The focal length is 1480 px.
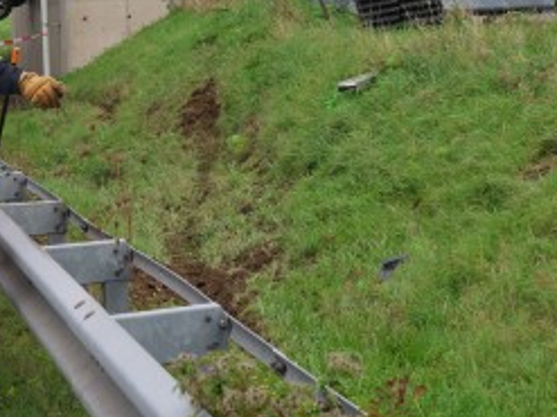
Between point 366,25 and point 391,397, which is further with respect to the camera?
point 366,25

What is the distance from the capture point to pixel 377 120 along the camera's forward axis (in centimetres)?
968

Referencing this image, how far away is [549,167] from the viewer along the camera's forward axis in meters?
7.57

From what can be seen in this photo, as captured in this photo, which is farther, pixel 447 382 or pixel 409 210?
pixel 409 210

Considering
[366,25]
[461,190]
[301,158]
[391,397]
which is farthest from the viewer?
[366,25]

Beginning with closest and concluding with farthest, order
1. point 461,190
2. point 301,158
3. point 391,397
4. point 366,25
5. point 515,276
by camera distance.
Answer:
point 391,397, point 515,276, point 461,190, point 301,158, point 366,25

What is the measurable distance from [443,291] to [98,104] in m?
11.2

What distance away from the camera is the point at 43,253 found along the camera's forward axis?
5.77 m

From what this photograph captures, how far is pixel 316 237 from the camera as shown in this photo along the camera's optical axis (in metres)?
8.28

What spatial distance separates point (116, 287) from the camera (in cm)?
597

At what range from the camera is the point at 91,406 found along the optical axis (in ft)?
14.9

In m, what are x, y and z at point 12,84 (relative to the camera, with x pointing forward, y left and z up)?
(6.11, 1.11, 0.51)

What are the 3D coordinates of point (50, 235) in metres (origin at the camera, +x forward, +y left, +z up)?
(7.03, 1.08, -0.13)

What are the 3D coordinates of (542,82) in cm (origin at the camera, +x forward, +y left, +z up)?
(888, -157, 76)

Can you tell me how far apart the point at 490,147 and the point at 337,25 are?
5591mm

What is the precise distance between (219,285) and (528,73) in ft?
7.73

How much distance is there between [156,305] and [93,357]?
11.5ft

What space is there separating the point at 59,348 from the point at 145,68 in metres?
12.3

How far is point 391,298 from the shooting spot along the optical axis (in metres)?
6.84

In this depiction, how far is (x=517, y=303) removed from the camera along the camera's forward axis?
6217 mm

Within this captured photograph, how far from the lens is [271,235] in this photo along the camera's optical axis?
29.2 feet

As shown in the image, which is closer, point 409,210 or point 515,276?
point 515,276

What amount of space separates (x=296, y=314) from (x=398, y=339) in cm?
98
